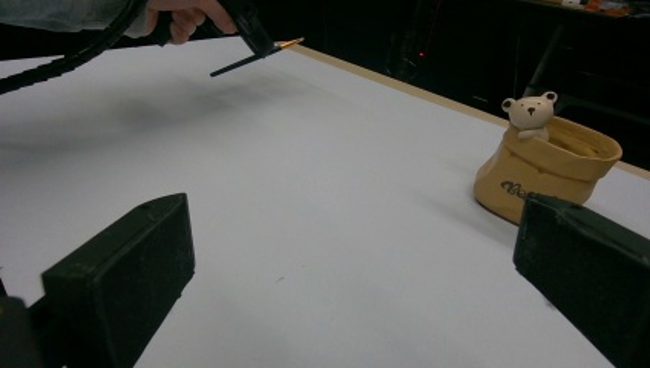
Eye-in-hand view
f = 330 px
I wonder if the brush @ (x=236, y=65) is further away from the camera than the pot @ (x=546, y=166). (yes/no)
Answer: Yes
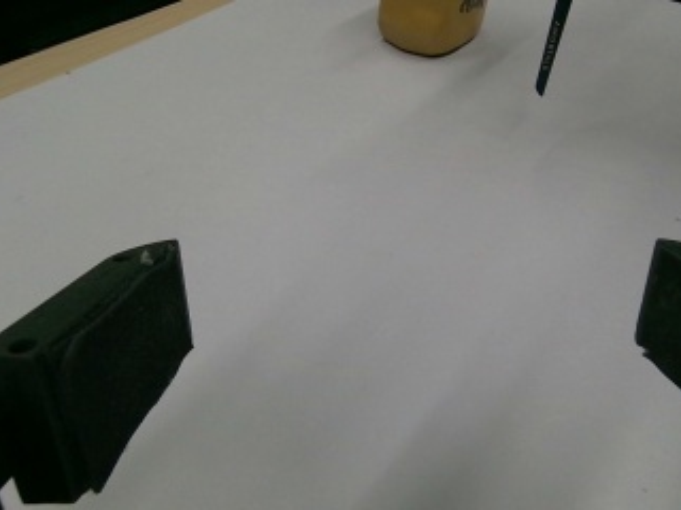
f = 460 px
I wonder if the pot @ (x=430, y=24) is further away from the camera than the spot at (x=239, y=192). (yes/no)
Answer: Yes
